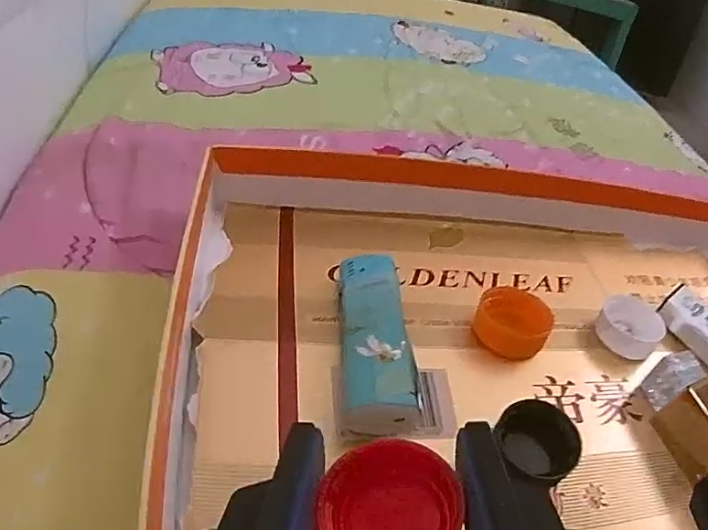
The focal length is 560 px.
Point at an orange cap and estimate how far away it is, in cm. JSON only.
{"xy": [513, 325], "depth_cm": 21.3}
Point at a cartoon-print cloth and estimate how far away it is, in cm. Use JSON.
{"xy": [20, 470], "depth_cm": 14.4}
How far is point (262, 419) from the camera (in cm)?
17.3
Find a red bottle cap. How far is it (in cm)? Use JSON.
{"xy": [391, 503], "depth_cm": 11.2}
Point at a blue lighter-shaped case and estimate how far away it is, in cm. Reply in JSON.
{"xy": [380, 375], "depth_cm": 17.4}
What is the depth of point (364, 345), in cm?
18.4
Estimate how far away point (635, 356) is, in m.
0.221
